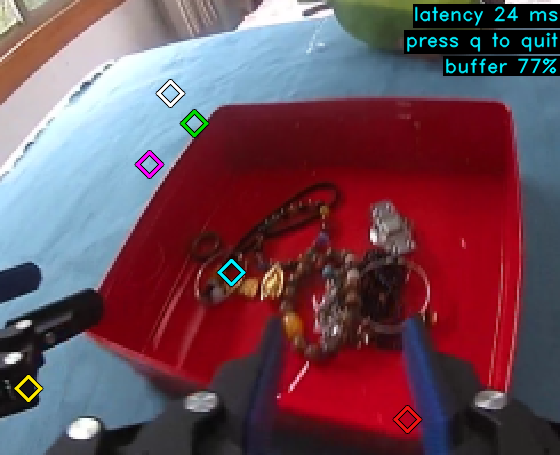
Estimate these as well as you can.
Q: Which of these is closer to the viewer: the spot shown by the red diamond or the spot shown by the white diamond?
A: The spot shown by the red diamond.
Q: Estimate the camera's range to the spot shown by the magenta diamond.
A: 0.461 metres.
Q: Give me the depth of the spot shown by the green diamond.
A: 0.488 metres.
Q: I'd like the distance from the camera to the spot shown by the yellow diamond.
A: 0.116 metres.
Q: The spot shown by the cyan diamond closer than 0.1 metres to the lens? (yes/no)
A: No.
